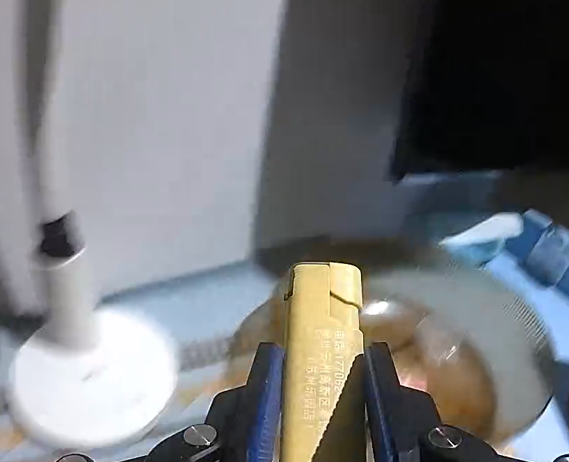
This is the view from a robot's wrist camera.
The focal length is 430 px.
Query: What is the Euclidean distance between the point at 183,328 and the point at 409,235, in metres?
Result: approx 0.346 m
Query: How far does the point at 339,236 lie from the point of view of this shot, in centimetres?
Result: Its depth is about 54.2 cm.
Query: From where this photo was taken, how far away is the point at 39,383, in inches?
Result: I'd estimate 12.1 in.
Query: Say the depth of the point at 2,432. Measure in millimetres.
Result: Depth: 271 mm.
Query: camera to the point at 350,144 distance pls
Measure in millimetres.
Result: Close to 473 mm.
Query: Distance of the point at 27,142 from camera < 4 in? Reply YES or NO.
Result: NO
